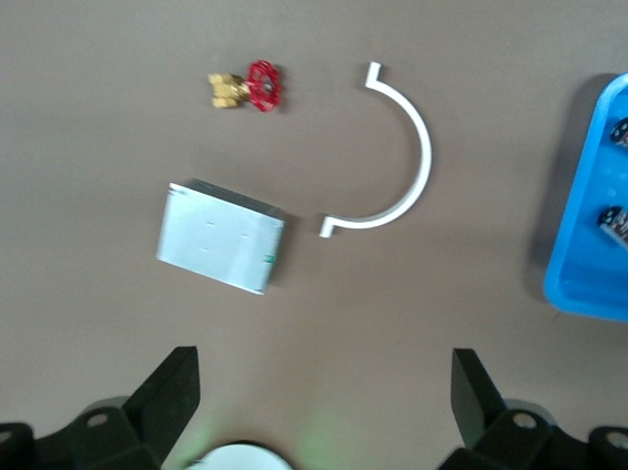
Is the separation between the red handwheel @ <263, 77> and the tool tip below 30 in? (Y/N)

Y

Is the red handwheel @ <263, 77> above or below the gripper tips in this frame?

above

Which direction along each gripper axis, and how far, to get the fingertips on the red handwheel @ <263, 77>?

3.1 in left; 6.7 in up; 11.2 in forward

